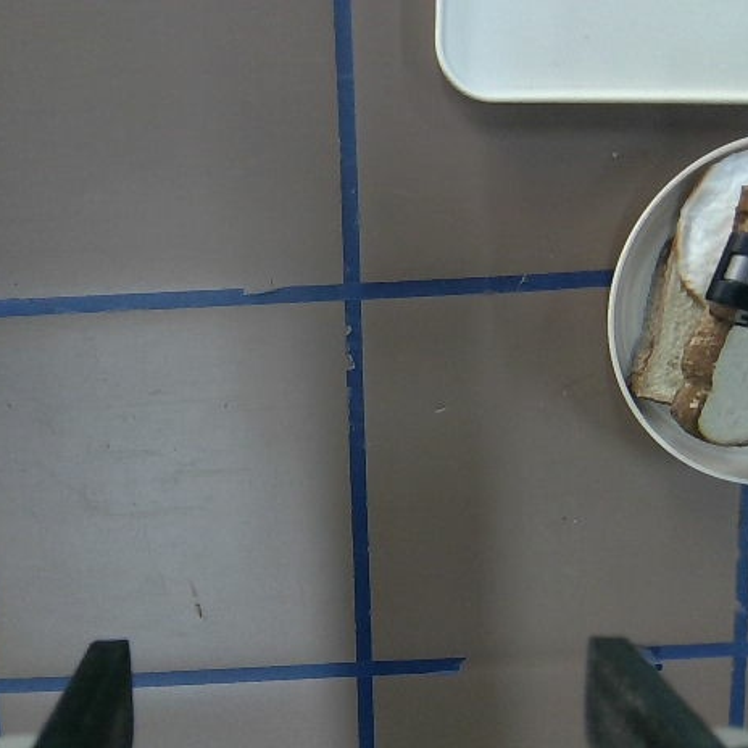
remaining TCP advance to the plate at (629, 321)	284mm
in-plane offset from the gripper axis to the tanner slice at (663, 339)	right 194mm, up 56mm
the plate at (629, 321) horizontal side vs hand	right
